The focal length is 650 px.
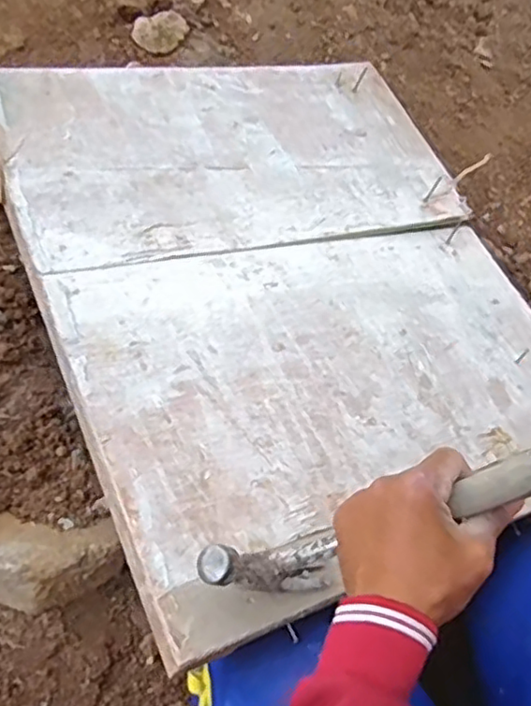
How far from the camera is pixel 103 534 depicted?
58.9cm

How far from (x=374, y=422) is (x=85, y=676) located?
0.35 meters

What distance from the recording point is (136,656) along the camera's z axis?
0.60 meters

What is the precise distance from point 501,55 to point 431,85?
247 mm

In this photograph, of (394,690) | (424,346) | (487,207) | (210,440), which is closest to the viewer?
(394,690)

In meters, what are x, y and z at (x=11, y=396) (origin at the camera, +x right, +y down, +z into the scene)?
(-0.247, 0.045, 0.653)

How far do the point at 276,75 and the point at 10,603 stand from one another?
73.0cm

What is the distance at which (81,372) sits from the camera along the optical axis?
551 mm

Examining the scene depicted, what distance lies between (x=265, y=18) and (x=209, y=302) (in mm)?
553

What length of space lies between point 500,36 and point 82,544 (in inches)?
46.85

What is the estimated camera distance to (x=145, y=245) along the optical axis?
25.93 inches

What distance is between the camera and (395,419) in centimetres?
61.2

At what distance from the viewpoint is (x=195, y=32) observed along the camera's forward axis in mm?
903

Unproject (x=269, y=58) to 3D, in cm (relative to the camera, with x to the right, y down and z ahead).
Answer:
(0.8, -41.4, 93.7)

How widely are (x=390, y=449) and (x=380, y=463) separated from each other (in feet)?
0.06

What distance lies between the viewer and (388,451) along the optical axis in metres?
0.59

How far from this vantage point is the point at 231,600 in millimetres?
473

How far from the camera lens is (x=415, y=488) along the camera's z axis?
0.37 meters

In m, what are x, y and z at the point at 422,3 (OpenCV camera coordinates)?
(0.300, -0.659, 1.237)

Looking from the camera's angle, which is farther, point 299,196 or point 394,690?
point 299,196

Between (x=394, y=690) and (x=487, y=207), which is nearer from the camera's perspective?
(x=394, y=690)

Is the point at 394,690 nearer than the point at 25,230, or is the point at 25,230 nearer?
the point at 394,690

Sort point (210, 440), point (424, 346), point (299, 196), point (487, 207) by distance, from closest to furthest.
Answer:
1. point (210, 440)
2. point (424, 346)
3. point (299, 196)
4. point (487, 207)
